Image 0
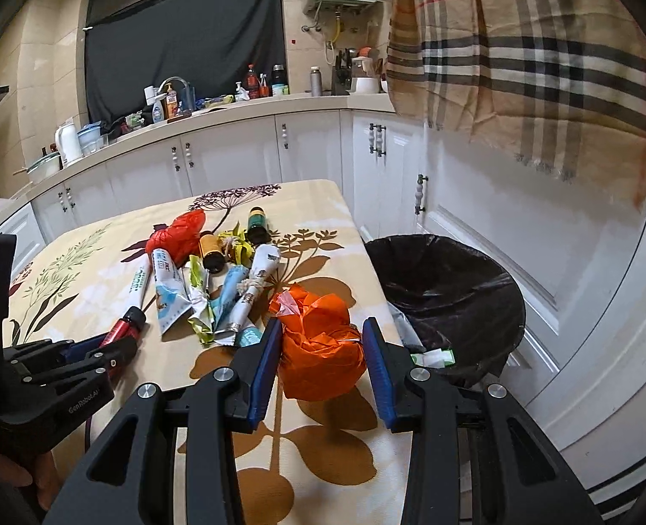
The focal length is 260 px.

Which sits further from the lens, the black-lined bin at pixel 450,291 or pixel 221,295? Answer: black-lined bin at pixel 450,291
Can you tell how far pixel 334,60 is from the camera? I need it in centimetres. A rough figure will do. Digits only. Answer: 130
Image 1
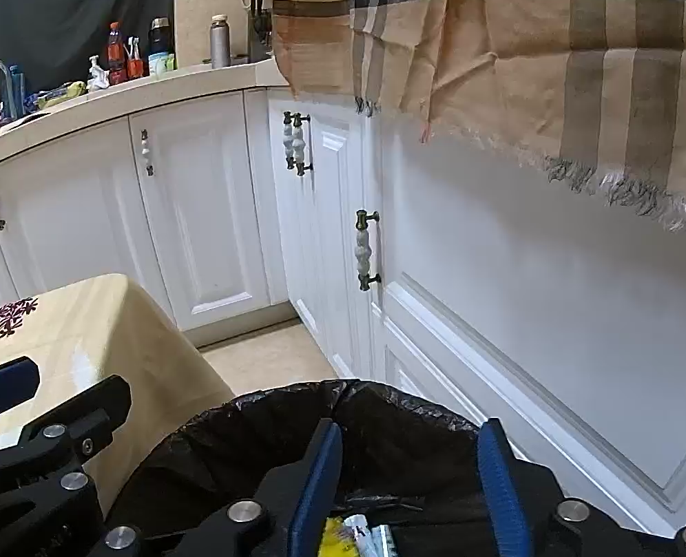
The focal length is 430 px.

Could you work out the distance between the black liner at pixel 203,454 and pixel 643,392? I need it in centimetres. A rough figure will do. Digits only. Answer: 32
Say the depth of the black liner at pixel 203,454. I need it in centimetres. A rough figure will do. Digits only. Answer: 28
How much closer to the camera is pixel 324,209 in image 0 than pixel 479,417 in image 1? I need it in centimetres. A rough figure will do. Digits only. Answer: 9
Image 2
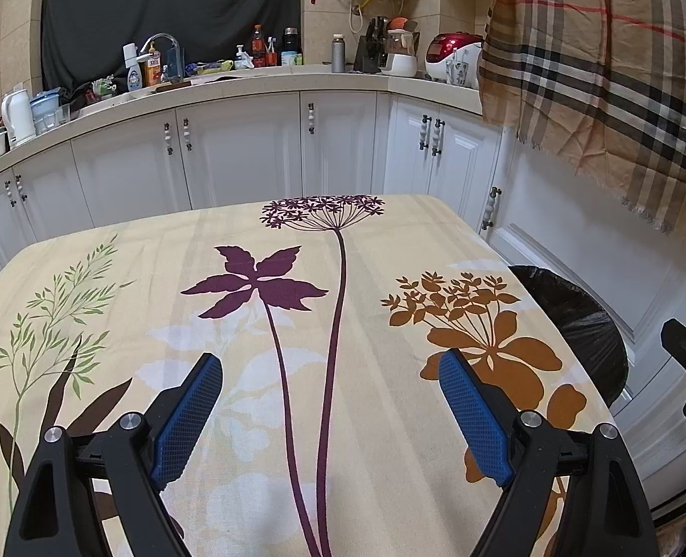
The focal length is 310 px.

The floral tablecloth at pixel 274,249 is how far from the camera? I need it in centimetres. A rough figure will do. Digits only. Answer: 34
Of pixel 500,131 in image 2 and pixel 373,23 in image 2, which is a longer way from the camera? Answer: pixel 373,23 in image 2
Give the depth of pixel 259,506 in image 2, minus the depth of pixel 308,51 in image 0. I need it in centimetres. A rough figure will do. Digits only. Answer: -113
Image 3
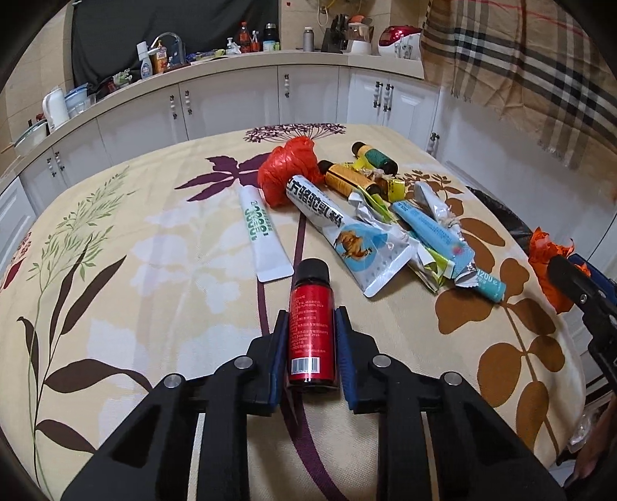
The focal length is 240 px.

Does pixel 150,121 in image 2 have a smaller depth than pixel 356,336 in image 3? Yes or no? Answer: no
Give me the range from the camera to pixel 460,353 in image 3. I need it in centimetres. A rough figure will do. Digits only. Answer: 11
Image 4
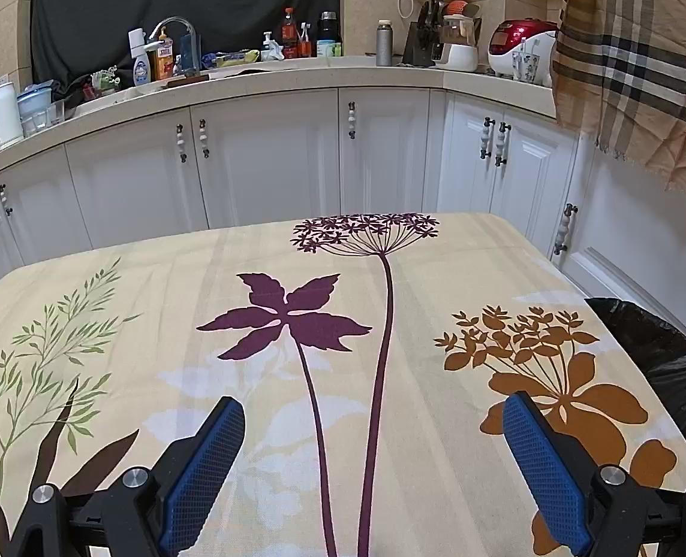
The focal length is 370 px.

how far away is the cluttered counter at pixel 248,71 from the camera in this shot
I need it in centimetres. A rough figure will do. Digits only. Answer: 96
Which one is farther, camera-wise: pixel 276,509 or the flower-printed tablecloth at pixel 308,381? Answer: flower-printed tablecloth at pixel 308,381
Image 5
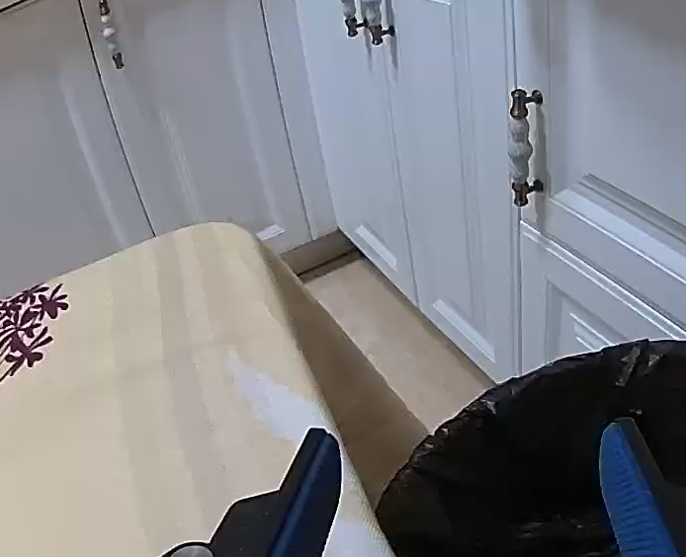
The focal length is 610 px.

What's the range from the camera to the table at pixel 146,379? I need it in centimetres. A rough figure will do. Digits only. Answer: 22
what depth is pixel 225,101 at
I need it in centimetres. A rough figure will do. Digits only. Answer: 104
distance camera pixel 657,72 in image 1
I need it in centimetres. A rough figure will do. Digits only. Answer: 14
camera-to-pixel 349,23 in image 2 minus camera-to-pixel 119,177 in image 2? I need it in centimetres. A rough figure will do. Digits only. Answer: 34
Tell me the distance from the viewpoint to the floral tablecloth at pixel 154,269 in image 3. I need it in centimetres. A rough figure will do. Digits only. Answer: 15
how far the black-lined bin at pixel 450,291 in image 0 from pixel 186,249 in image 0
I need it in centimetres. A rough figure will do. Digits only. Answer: 41
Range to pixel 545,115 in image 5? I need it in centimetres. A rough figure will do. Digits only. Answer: 52
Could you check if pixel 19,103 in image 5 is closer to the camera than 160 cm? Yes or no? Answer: yes
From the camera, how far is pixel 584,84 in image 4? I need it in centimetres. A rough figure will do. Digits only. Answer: 49
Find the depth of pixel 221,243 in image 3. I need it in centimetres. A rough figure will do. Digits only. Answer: 17
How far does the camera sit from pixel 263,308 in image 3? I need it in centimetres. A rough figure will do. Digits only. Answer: 14
